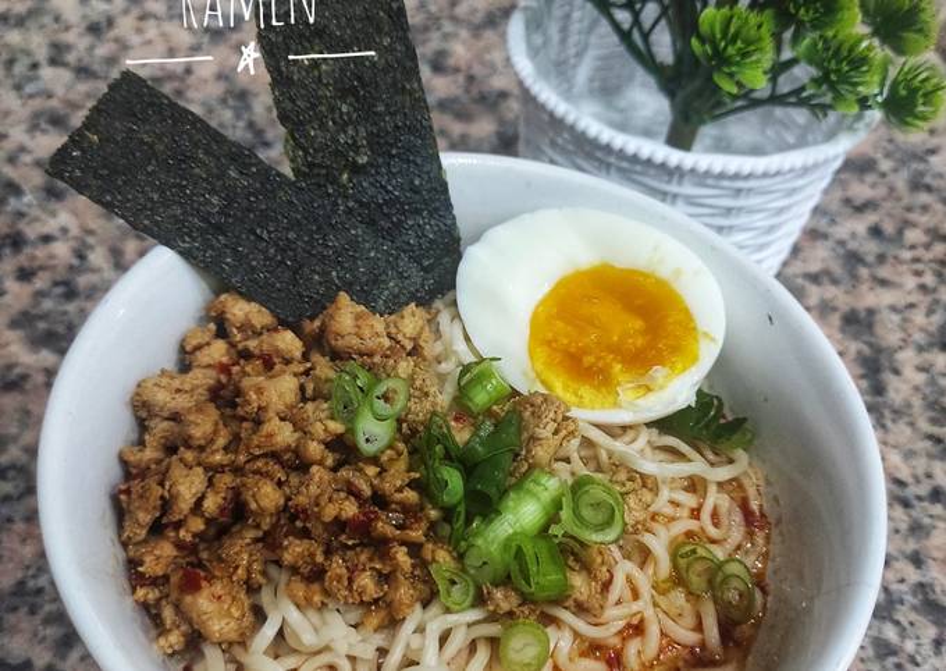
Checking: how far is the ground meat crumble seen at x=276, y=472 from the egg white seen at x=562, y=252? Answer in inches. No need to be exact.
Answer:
3 in
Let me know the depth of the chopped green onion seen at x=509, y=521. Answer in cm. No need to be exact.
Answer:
26 cm
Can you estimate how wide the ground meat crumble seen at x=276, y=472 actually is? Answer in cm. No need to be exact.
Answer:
7 cm
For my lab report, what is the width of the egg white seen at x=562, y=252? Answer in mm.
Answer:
43 mm
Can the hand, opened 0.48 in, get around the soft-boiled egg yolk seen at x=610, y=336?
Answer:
Nope
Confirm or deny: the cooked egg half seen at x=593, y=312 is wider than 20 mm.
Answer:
Yep
